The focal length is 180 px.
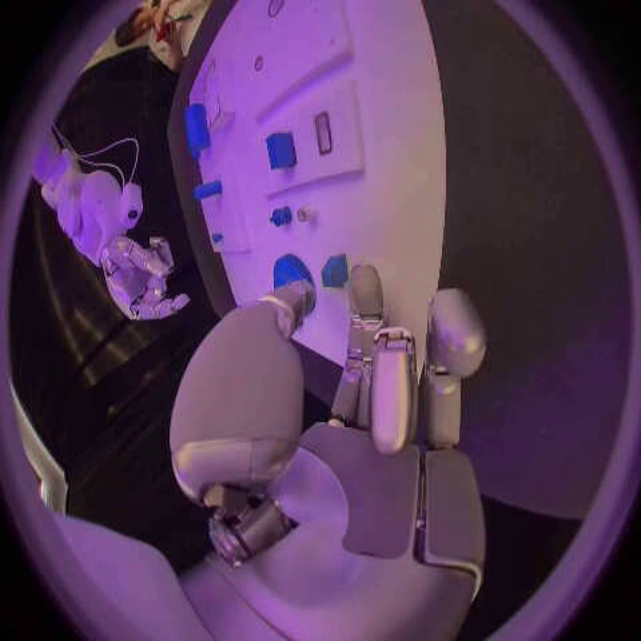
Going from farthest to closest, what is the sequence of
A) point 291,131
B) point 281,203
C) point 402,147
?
1. point 281,203
2. point 291,131
3. point 402,147

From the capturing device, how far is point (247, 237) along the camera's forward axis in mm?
239

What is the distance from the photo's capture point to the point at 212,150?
0.207 metres

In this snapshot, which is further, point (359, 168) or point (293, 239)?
point (293, 239)

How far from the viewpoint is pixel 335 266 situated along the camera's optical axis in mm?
141

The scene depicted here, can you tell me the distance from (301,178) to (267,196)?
0.212 feet

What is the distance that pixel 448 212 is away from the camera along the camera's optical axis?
84mm

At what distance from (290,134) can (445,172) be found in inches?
4.65

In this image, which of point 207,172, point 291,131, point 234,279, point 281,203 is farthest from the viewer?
point 234,279

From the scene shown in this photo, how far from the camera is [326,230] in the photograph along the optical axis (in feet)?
0.491

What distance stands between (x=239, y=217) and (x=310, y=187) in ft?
0.449

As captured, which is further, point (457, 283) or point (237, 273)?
point (237, 273)

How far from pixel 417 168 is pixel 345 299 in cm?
11.0

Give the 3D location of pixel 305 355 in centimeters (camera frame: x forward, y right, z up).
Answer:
(29.2, -2.9, -4.7)

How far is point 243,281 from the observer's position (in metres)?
0.322

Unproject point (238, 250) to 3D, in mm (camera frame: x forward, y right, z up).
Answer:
(260, -135, 89)

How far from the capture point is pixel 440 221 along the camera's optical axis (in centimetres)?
8.8

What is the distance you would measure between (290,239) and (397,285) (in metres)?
0.119

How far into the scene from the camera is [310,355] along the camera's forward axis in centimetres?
28.0

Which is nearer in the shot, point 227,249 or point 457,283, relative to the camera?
point 457,283

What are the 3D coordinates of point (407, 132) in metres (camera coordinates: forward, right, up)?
(0.076, 0.050, 0.088)

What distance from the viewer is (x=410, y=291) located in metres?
0.123

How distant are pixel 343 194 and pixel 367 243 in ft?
0.116
